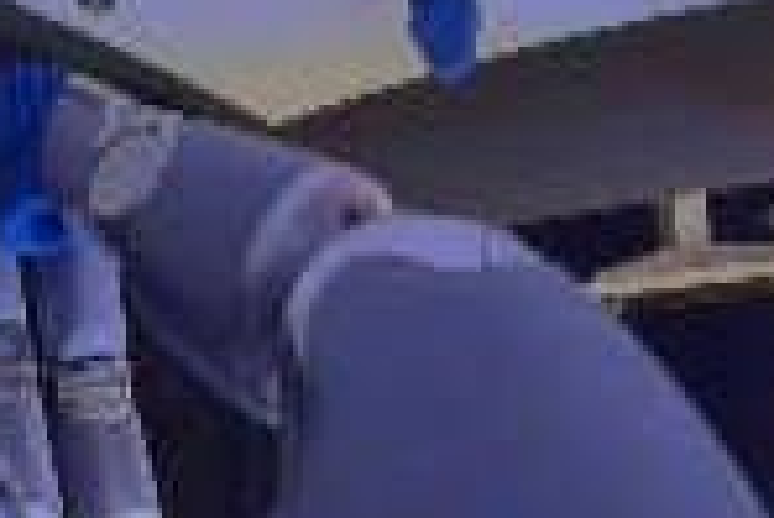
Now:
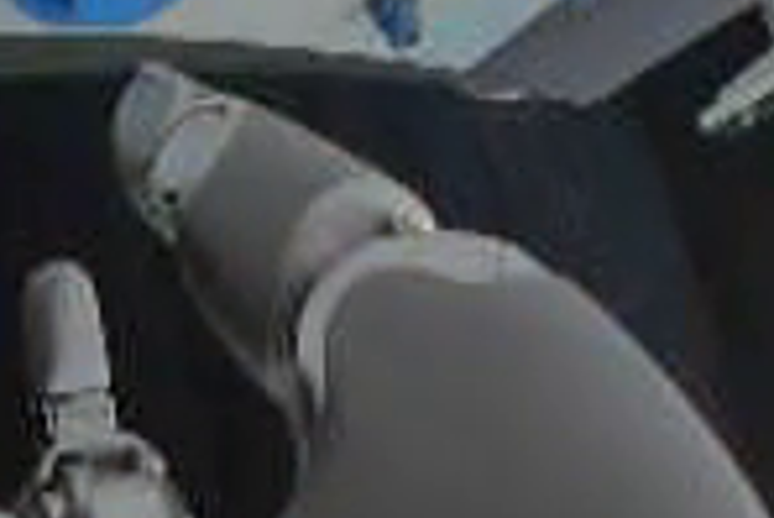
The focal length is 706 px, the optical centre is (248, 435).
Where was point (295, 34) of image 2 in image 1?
out of view
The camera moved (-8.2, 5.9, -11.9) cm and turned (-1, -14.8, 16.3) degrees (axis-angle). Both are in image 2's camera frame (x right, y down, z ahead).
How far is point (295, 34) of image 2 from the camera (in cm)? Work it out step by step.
In image 1: out of view, so can't triangulate
Depth ≈ 26.8 cm
